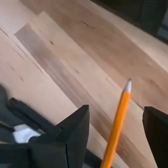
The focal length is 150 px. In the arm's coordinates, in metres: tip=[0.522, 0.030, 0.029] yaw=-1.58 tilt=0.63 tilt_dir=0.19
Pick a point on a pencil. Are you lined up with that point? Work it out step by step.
Pencil: at (119, 122)
Spot straight below the gripper: (119, 112)
Gap right in the image: about -0.001 m
Gap up in the image: about -0.008 m
Image right, in the arm's axes = (cos(yaw), sin(yaw)) = (cos(-1.58), sin(-1.58)) = (-0.009, -1.000)
Image up, in the arm's axes = (-sin(yaw), cos(yaw)) = (1.000, -0.009)
Move = gap right * image right + gap up * image up = -0.001 * (-0.009, -1.000) + (-0.008) * (1.000, -0.009) = (-0.008, 0.001) m
Target = tip + move = (0.522, 0.030) + (-0.008, 0.001) = (0.514, 0.031) m
Distance to move = sqrt((-0.008)^2 + 0.001^2) = 0.008 m
Lined up (within 0.02 m)? 0.008 < 0.02, so yes
